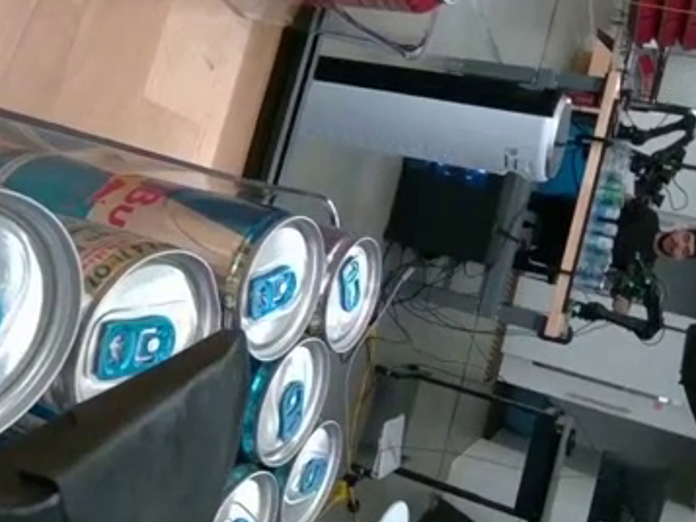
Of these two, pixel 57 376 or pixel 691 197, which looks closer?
pixel 57 376

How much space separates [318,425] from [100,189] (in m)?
0.133

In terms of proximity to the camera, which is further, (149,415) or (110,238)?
(110,238)

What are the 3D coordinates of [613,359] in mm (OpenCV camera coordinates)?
(1798, 668, 4161)

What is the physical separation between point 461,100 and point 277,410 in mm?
996

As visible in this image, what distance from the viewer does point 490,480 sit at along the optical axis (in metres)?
3.779

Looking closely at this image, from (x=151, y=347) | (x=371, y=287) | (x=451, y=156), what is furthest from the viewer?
(x=451, y=156)

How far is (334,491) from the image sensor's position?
9.624 ft

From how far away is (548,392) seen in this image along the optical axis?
14.035 ft

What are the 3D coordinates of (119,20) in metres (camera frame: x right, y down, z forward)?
(-0.108, -0.115, 0.309)

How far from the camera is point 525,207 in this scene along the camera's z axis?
3189mm

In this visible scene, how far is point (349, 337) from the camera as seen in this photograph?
0.284 m

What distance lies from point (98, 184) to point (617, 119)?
3248mm

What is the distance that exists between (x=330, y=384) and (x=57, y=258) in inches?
6.56

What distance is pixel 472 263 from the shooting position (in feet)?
10.714

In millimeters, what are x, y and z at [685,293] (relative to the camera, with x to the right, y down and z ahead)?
(2049, 197, 3682)

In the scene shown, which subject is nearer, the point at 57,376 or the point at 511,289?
the point at 57,376

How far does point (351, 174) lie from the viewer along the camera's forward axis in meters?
2.464

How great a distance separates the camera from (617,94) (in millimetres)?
3061

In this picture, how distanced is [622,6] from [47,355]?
19.593 ft

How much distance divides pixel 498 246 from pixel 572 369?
166.8 centimetres

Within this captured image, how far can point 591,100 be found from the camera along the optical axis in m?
3.239

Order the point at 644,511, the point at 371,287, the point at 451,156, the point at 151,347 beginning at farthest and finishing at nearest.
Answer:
1. the point at 644,511
2. the point at 451,156
3. the point at 371,287
4. the point at 151,347
